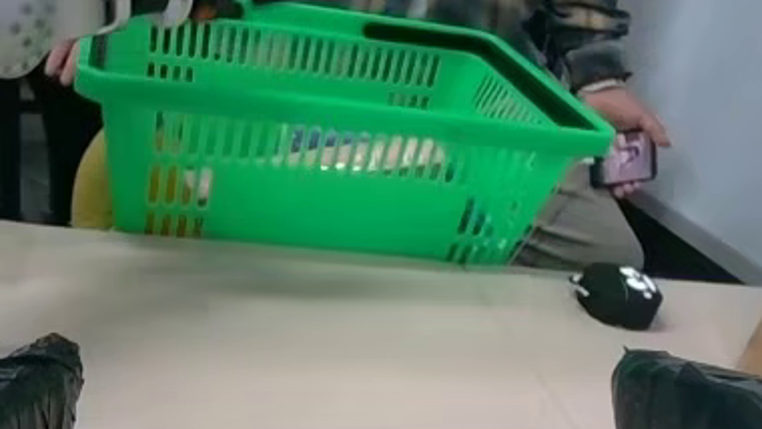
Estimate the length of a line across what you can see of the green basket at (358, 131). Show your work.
Physical size ~ 36.4 cm
Edges: (103, 107), (598, 155)
Apparent size = sqrt((598 - 103)**2 + (155 - 107)**2) = 497 px
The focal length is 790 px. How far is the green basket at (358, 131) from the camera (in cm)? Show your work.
Depth = focal length * physical size / apparent size = 790 * 36.4 / 497 = 57.9 cm
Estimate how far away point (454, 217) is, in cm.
61.4
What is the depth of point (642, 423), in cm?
9.6
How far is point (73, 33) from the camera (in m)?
0.425
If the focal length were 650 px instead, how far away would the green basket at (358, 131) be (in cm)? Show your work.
Depth = focal length * physical size / apparent size = 650 * 36.4 / 497 = 47.6 cm
